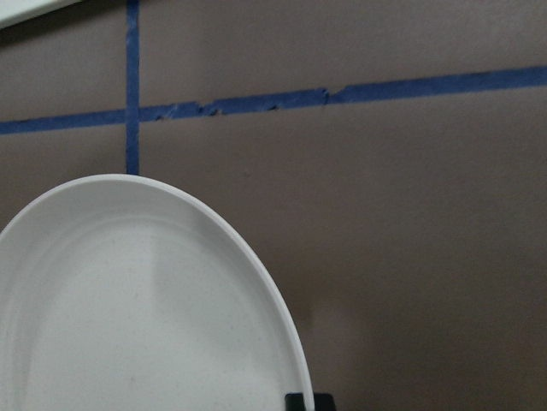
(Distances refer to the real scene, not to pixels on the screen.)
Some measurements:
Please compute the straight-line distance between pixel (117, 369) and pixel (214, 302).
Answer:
69 mm
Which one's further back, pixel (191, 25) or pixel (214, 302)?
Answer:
Pixel (191, 25)
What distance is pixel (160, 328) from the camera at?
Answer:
200 mm
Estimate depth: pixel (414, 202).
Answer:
201 mm
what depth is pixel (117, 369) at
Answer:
209 mm
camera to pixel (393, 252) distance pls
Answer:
203 mm
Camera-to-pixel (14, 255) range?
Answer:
216 mm
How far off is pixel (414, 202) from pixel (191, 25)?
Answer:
168 mm
